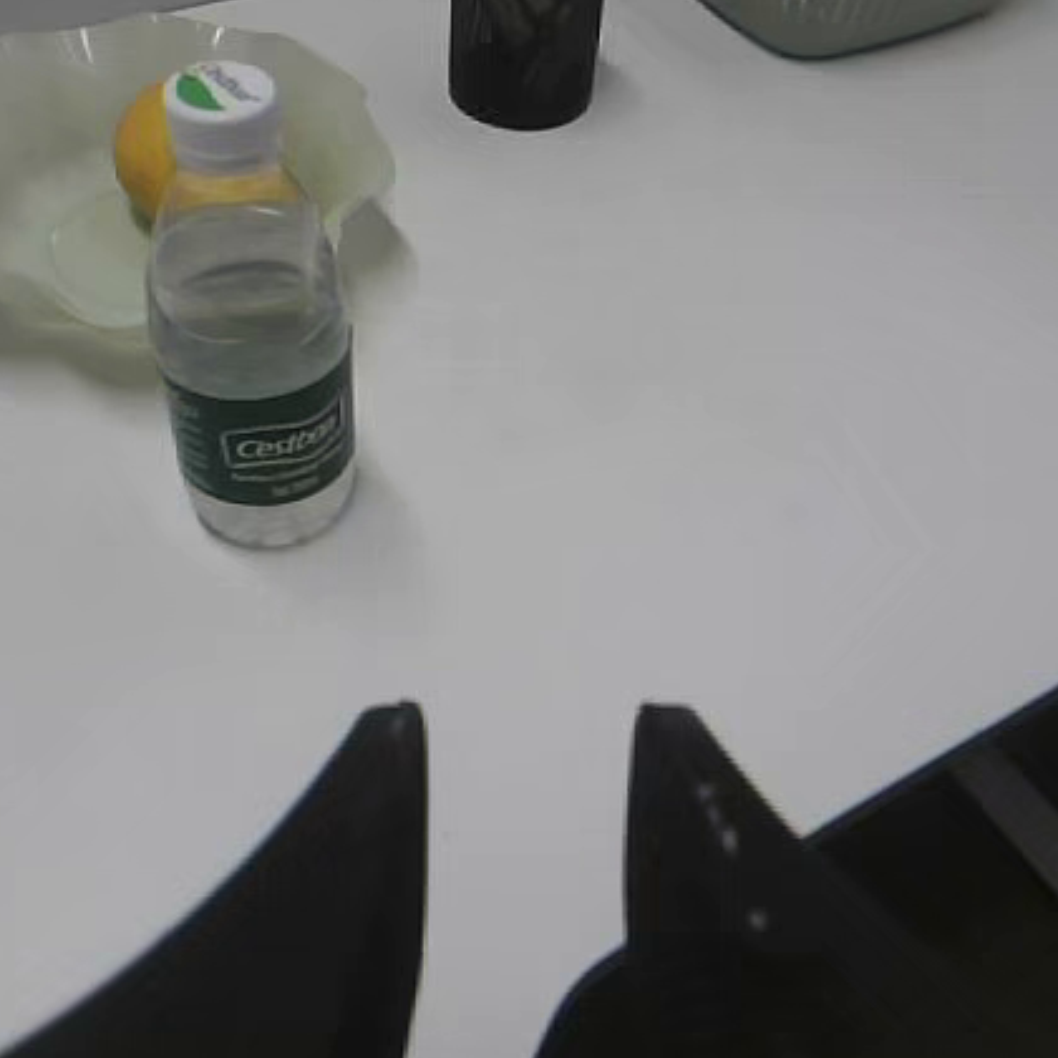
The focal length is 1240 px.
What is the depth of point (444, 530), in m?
0.454
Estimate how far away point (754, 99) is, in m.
0.673
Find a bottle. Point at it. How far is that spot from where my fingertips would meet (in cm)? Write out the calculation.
Where the fingertips would meet: at (522, 789), depth ≈ 12.0 cm
Bottle: at (243, 301), depth ≈ 36.5 cm
Ahead = object depth − fingertip depth = 36.5 − 12.0 = 24.5 cm
Right of the fingertips ≈ -7.8 cm
Down from the fingertips ≈ -7.9 cm
Total distance = √(ahead² + right² + down²) = √(24.5² + (-7.8)² + (-7.9)²) = 26.9 cm
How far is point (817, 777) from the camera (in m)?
0.394
